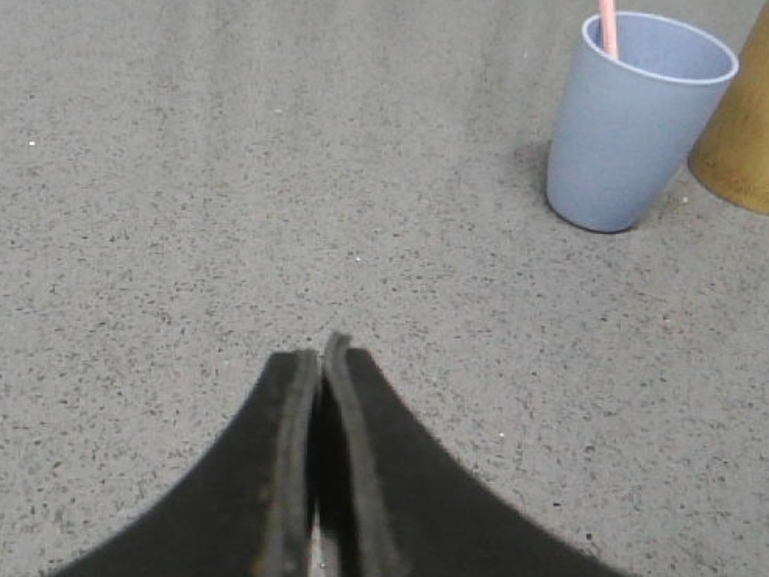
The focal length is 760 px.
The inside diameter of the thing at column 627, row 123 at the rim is 7 cm.
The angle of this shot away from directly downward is 47 degrees.
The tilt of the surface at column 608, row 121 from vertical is 7 degrees.
